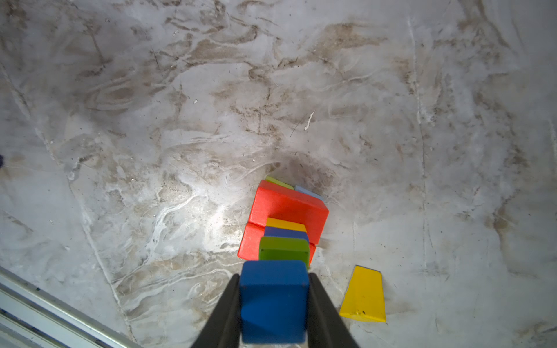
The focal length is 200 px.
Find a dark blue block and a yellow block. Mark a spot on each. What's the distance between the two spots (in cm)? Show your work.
Dark blue block: at (271, 231), depth ≈ 13.2 cm
Yellow block: at (362, 307), depth ≈ 18.7 cm
Offset across the image ≈ 12.1 cm
Depth offset = 18.7 - 13.2 = 5.5 cm
Total distance = √(offset across the image² + depth offset²) = √(12.1² + 5.5²) = 13.3 cm
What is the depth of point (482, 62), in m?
0.176
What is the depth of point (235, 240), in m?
0.208
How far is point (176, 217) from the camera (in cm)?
20.6
